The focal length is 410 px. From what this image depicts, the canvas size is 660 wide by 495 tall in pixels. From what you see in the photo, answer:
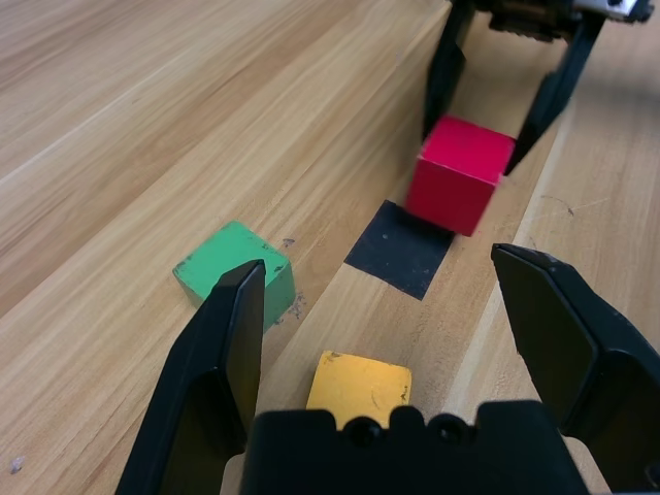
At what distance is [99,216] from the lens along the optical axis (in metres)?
0.26

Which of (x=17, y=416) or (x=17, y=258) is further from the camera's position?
(x=17, y=258)

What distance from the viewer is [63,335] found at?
8.40 inches

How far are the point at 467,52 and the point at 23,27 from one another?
0.41 m

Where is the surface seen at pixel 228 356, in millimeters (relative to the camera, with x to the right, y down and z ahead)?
(-20, 21, 79)

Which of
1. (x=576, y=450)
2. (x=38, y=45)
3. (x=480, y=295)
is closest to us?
(x=576, y=450)

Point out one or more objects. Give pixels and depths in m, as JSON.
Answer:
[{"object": "yellow block", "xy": [359, 387], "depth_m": 0.163}]

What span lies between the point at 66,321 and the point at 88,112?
0.18 meters

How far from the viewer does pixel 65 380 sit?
201mm

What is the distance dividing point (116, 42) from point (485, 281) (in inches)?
14.55

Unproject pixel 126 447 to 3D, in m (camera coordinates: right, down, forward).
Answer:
(-0.094, 0.091, 0.185)

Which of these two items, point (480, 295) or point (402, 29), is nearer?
point (480, 295)

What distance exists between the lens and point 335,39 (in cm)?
36.5

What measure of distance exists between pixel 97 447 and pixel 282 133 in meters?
0.22

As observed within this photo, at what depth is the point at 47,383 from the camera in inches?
7.89

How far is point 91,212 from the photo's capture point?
25.7 cm

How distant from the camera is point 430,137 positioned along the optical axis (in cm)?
21.2

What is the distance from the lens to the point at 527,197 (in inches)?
10.59
